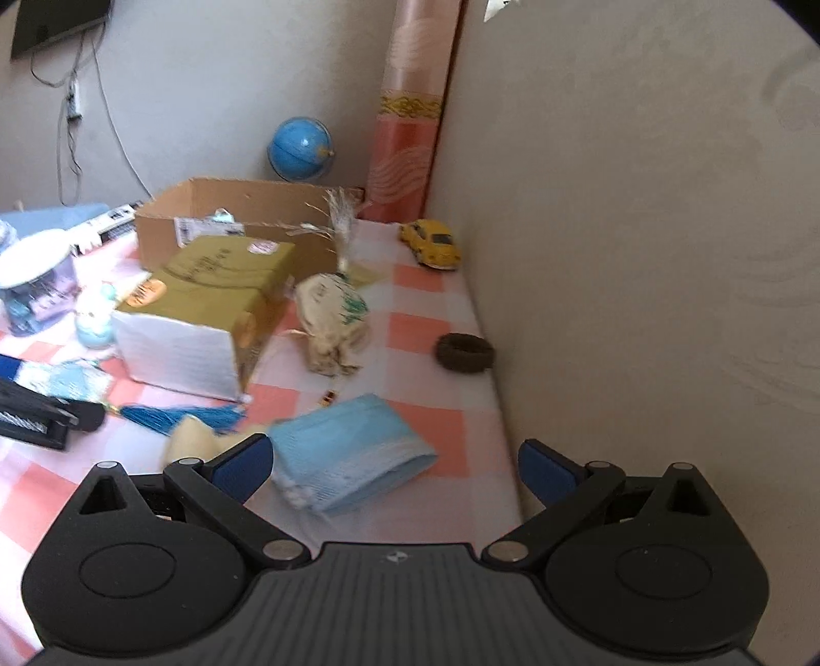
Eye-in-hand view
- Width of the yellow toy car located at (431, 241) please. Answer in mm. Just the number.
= 52
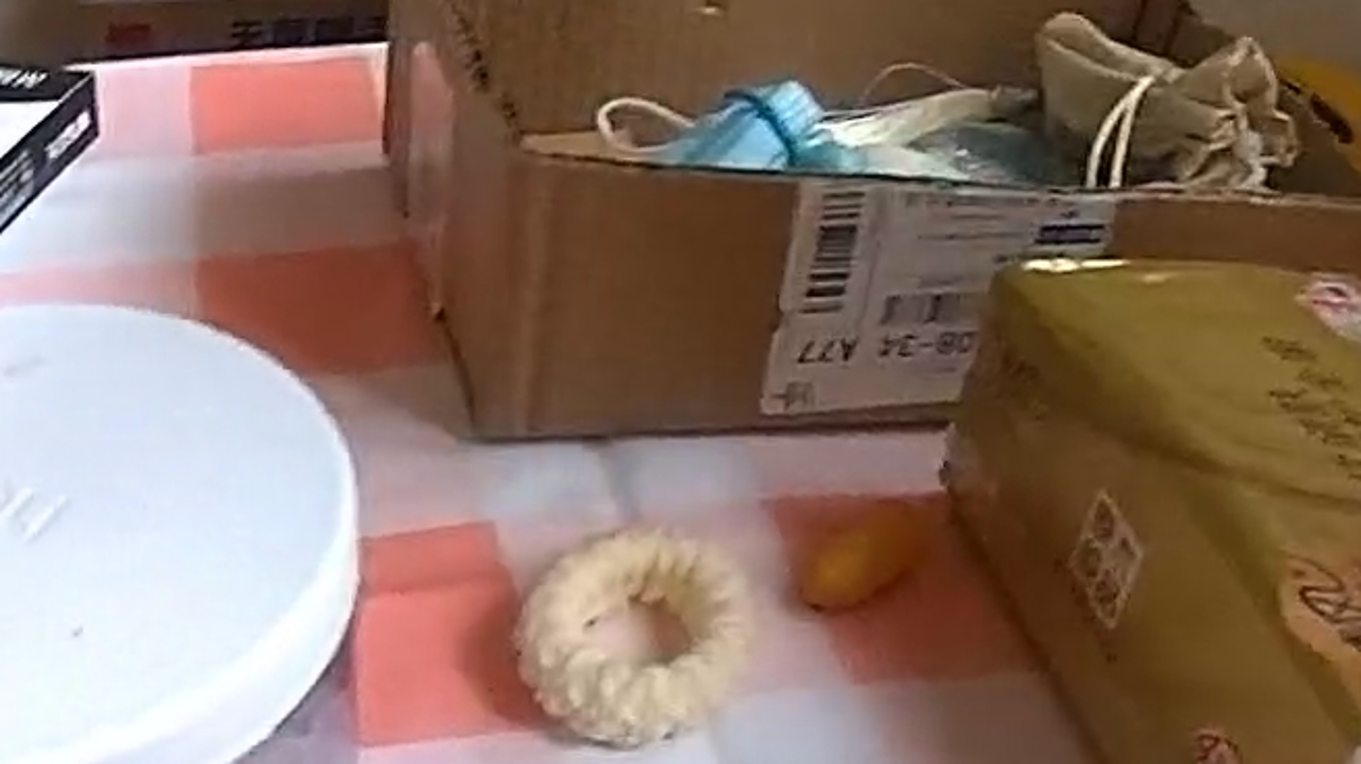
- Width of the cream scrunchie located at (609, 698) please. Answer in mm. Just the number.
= 39
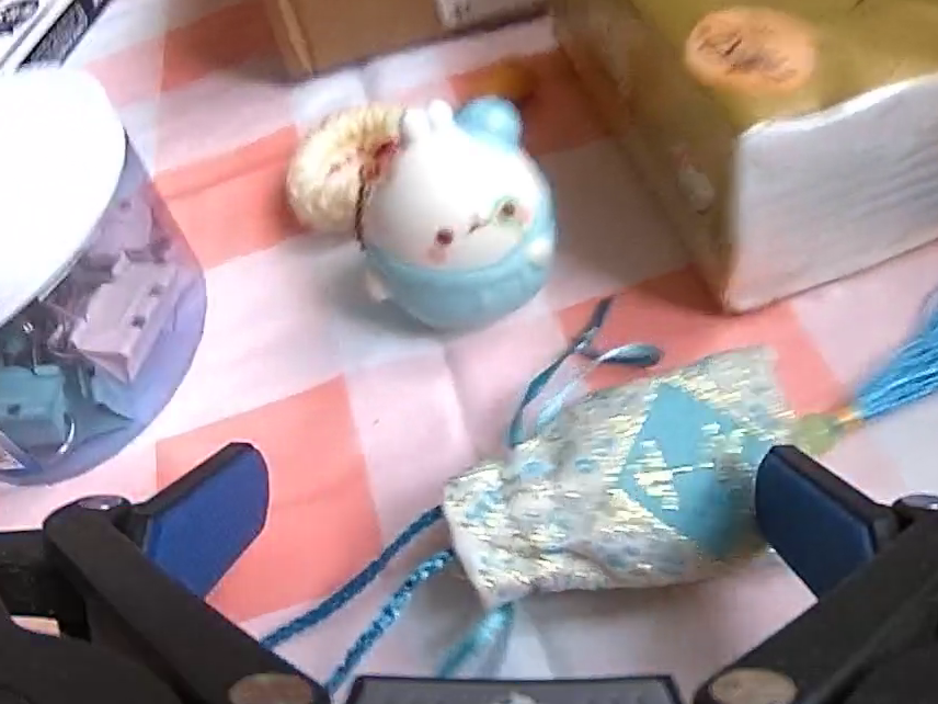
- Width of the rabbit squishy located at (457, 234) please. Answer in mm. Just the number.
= 46
